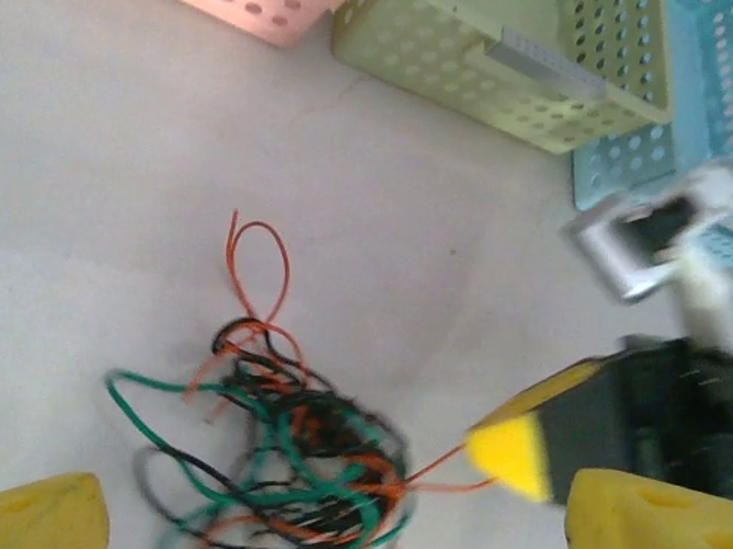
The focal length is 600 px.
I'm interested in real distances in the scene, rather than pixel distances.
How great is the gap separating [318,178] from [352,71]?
0.076 m

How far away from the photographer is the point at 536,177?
426 millimetres

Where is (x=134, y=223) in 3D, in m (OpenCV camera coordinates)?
(-0.105, -0.023, 0.263)

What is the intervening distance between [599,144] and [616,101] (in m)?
0.080

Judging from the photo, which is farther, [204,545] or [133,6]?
[133,6]

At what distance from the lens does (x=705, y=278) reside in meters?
0.224

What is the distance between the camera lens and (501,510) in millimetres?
345

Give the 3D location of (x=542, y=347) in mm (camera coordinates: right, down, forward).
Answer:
(113, 48, 392)

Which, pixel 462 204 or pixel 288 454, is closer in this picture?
pixel 288 454

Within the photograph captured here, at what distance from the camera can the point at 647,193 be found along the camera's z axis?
39.0 cm

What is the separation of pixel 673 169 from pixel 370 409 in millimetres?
238

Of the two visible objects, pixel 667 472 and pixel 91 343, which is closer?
pixel 667 472

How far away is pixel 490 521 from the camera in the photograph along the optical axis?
339 mm

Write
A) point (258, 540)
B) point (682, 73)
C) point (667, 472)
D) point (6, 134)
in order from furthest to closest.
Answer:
point (682, 73) > point (258, 540) > point (6, 134) > point (667, 472)

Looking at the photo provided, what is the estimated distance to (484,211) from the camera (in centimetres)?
39.0

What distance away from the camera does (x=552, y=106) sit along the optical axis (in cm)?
37.0

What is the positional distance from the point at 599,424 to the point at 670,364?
3.4cm

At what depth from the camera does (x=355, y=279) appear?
1.061 feet

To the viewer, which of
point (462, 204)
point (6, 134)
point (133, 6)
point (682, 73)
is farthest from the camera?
point (682, 73)

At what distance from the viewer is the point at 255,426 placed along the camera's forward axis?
0.889ft

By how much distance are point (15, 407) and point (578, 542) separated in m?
0.214

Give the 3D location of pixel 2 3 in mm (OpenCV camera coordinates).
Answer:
(-161, -120, 251)

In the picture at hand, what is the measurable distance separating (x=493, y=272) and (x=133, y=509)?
24.9 centimetres
